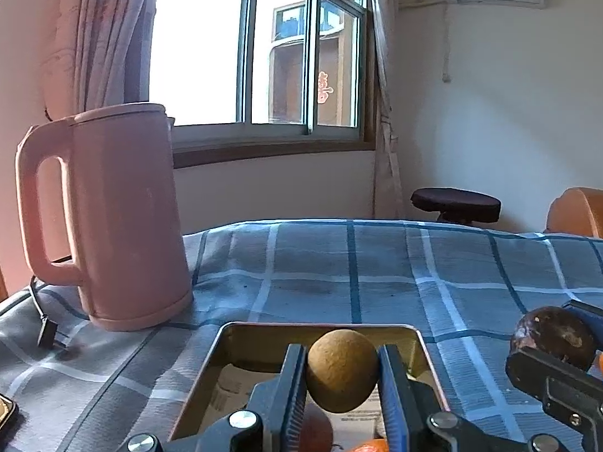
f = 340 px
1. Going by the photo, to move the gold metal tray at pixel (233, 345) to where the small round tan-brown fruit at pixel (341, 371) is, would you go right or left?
Right
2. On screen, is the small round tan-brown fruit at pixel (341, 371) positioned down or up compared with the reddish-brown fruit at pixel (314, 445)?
Up
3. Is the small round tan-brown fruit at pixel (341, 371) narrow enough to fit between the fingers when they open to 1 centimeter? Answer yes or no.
No
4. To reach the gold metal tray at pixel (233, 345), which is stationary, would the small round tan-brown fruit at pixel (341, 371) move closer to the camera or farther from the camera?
Farther
